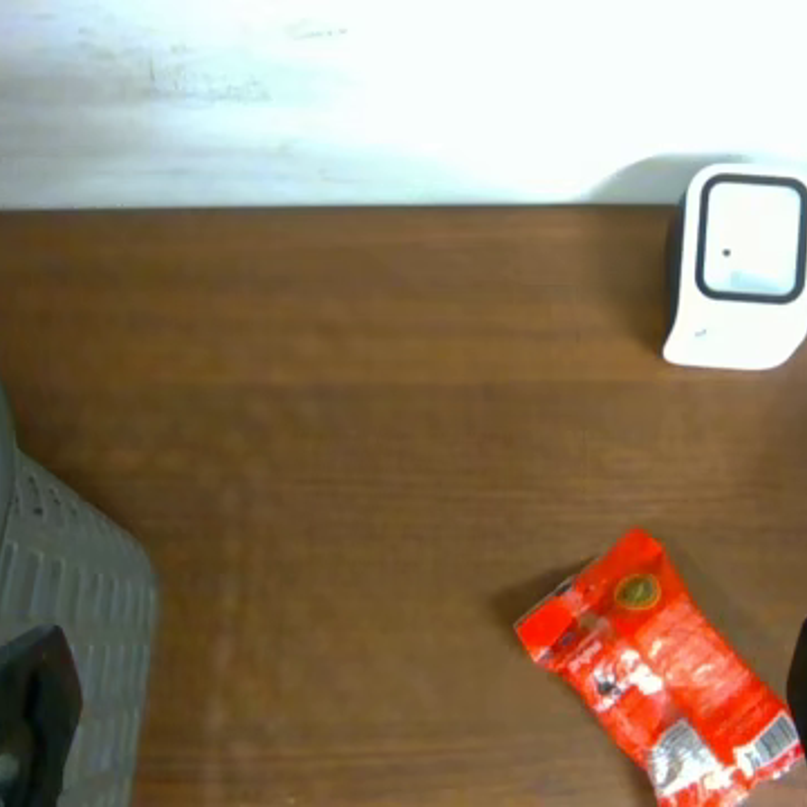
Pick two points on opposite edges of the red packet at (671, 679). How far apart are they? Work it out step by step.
Real size ≈ 9.0 cm
Edge pixels: (608, 729), (723, 640)
Size in pixels = √((723 − 608)² + (729 − 640)²) = 145 px
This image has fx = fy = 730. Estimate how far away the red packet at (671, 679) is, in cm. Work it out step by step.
Depth = focal length × real size / size in pixels = 730 × 9.0 / 145 = 45.3 cm
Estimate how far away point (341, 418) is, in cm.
53.9
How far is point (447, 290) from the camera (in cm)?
57.2
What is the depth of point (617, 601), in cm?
46.1
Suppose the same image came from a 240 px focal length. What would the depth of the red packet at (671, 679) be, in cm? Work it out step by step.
Depth = focal length × real size / size in pixels = 240 × 9.0 / 145 = 14.9 cm
